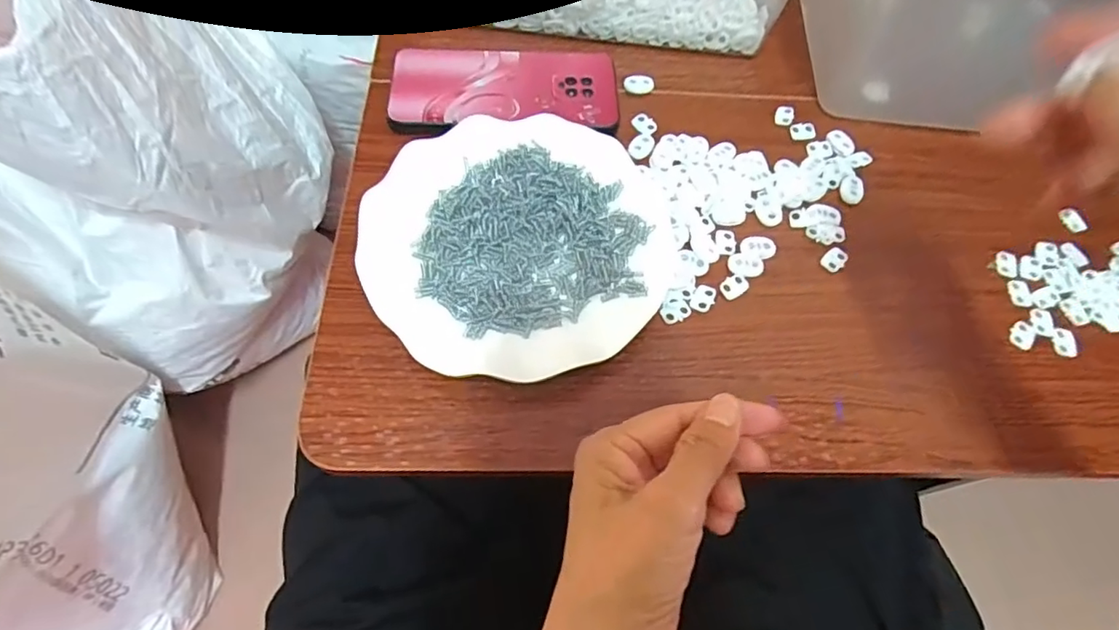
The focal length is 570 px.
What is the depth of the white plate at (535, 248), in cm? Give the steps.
Edge pixels: (354, 248), (675, 248)
Real size parallel to the image plane ≈ 20.0 cm
Apparent size = 675 − 354 = 321 px
Distance from the camera = focal length × real size ÷ apparent size = 570 × 20.0 ÷ 321 = 35.5 cm
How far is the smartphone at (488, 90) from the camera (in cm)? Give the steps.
Edge pixels: (389, 89), (617, 92)
Real size parallel to the image plane ≈ 16.8 cm
Apparent size = √((617 − 389)² + (92 − 89)²) = 228 px
Distance from the camera = focal length × real size ÷ apparent size = 570 × 16.8 ÷ 228 = 42.0 cm
